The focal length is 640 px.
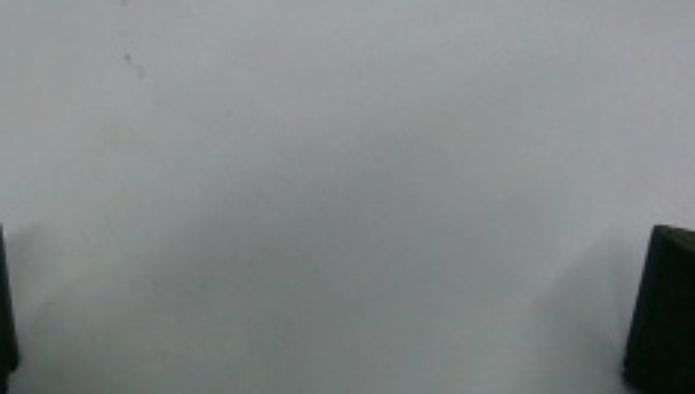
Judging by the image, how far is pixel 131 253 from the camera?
10.6 cm

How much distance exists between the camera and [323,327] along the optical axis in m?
0.105

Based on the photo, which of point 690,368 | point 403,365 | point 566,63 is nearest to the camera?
point 690,368

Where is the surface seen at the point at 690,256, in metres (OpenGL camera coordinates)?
(0.040, -0.007, -0.081)

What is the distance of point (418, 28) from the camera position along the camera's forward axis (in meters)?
0.134

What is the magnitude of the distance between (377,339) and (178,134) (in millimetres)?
51

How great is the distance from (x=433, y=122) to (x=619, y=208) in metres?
0.036

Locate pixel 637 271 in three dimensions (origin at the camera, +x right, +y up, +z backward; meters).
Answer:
(0.049, -0.013, -0.116)

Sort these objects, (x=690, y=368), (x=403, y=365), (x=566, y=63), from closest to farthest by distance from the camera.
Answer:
(x=690, y=368) < (x=403, y=365) < (x=566, y=63)

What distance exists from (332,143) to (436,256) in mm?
28

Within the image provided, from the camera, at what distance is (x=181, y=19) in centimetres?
12.9

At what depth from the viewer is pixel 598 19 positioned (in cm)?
14.0

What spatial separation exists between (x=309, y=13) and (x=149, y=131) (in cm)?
4.2

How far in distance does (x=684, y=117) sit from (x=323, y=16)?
7.2 cm

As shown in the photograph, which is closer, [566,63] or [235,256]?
[235,256]

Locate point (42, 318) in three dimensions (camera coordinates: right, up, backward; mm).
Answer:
(-50, -20, -100)

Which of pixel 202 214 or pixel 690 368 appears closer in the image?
pixel 690 368

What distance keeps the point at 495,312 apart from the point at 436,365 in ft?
0.045

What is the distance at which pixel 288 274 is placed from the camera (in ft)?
0.354

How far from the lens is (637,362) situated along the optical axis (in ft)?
0.339

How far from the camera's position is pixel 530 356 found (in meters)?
0.107

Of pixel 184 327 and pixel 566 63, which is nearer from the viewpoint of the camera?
pixel 184 327

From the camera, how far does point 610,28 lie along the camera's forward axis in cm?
14.0
